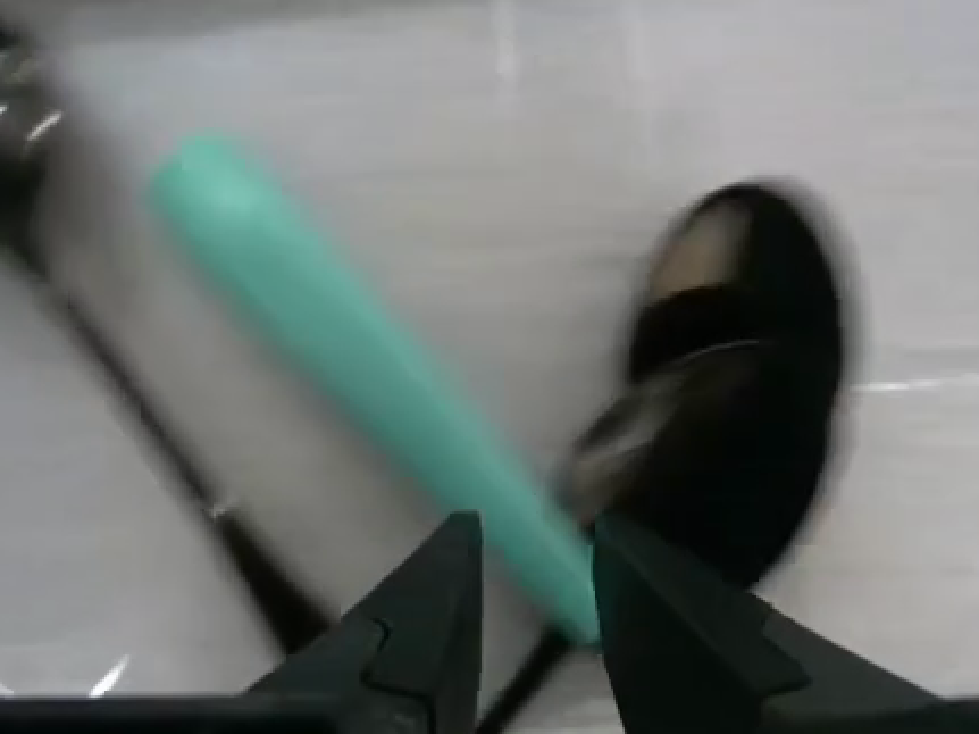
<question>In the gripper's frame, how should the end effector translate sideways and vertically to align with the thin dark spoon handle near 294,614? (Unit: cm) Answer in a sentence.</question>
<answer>In the gripper's own frame, pointing the fingers straight at the thin dark spoon handle near 294,614 calls for a shift of 4.2 cm to the left and 2.3 cm down.</answer>
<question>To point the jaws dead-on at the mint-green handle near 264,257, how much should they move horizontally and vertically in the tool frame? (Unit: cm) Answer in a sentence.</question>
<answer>The in-plane displacement from the gripper axis to the mint-green handle near 264,257 amounts to 4.6 cm to the left and 3.8 cm up.</answer>
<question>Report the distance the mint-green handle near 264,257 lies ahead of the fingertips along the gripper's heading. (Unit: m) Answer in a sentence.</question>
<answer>The forward offset of the mint-green handle near 264,257 from the gripper's fingertips along the tool axis is 0.030 m.</answer>
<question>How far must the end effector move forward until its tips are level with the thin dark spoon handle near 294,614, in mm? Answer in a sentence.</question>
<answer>Projected onto the approach axis, the distance from the fingertips to the thin dark spoon handle near 294,614 comes to 14 mm.</answer>
